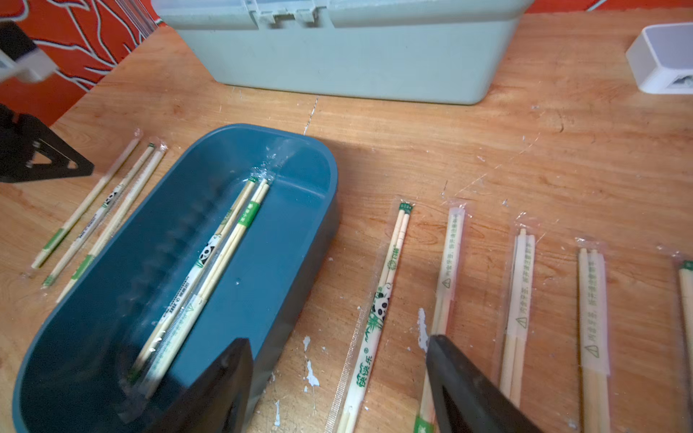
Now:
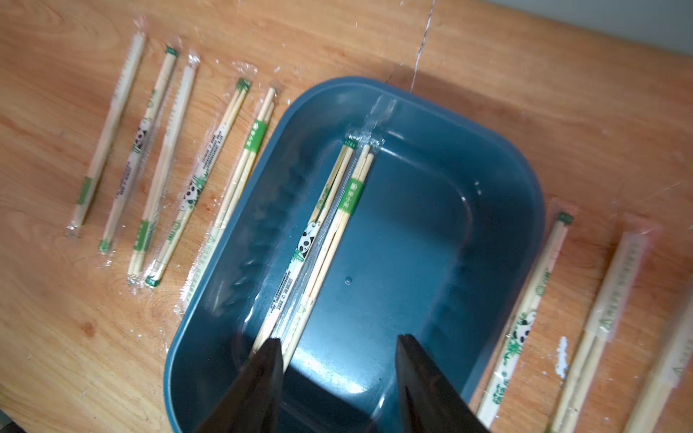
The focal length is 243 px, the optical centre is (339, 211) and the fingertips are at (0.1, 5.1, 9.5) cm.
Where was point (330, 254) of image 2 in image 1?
[225, 259]
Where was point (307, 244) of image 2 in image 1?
[207, 252]
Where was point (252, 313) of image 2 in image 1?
[147, 318]
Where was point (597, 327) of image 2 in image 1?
[441, 289]
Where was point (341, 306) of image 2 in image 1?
[228, 304]
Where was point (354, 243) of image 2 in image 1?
[248, 249]
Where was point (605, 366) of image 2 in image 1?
[462, 332]
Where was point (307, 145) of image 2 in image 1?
[216, 178]
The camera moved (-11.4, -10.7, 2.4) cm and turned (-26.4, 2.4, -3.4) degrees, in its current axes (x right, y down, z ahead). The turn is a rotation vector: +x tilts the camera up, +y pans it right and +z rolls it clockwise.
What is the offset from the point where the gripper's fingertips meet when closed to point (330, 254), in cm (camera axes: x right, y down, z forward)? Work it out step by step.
In image 1: (225, 259)
Lens distortion: small
Corrected for the turn = (225, 259) rotated by (26.4, -2.4, 3.4) degrees = (210, 137)
Disparity in x = 210 - 330 = -120 px
Pixels from centre = 210 - 339 = -129 px
Depth = (focal length · move right - pixels from centre · move ahead) / disparity = (243 · (-11.4) - (-129) · 2.4) / (-120) = (-2770.2 - (-309.6)) / (-120) = -2460.6 / (-120) = 20.5 cm
Right of the camera ≈ -0.8 cm
Down from the camera ≈ 3.4 cm
Offset = (right, down, depth) - fingertips = (-0.8, 3.4, 20.5) - (0.1, 5.1, 9.5) = (-0.9, -1.7, 11.0) cm
Would the fingertips close on that exact spot? no
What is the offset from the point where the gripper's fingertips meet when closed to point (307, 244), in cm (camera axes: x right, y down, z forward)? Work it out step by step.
In image 1: (207, 252)
Lens distortion: small
Corrected for the turn = (207, 252) rotated by (26.4, -2.4, 3.4) degrees = (189, 128)
Disparity in x = 189 - 307 = -118 px
Pixels from centre = 189 - 339 = -150 px
Depth = (focal length · move right - pixels from centre · move ahead) / disparity = (243 · (-11.4) - (-150) · 2.4) / (-118) = (-2770.2 - (-360)) / (-118) = -2410.2 / (-118) = 20.4 cm
Right of the camera ≈ -2.7 cm
Down from the camera ≈ 2.6 cm
Offset = (right, down, depth) - fingertips = (-2.7, 2.6, 20.4) - (0.1, 5.1, 9.5) = (-2.8, -2.5, 10.9) cm
Would the fingertips close on that exact spot? no
